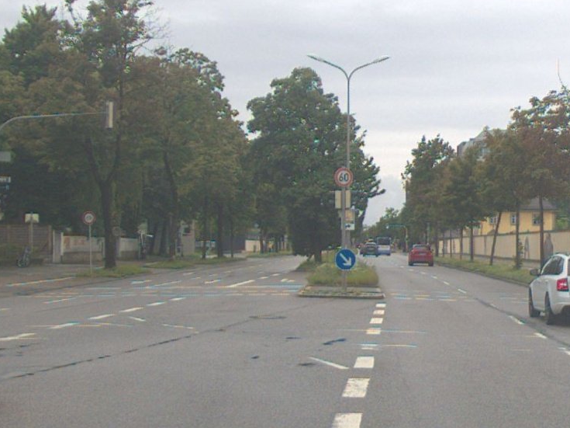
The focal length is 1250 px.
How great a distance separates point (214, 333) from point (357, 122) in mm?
54827

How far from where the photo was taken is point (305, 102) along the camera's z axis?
72.7 meters

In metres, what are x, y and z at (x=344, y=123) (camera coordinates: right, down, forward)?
(3.52, -5.03, 74.07)

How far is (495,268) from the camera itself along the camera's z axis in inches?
2604

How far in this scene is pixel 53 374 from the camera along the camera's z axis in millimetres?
14872

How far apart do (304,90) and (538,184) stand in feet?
81.8

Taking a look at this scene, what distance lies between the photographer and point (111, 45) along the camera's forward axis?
208 ft

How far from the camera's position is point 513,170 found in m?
52.0

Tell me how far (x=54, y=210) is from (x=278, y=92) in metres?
16.2

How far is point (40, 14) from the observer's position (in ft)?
262

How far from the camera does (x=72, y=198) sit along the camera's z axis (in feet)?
264

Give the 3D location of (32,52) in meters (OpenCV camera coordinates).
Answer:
(-15.07, -9.24, 78.42)

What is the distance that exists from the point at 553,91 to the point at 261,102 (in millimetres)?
31316

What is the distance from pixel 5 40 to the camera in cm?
7995

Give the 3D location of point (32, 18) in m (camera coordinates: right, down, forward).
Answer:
(-15.28, -11.36, 79.56)

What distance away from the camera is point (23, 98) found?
63.7 meters
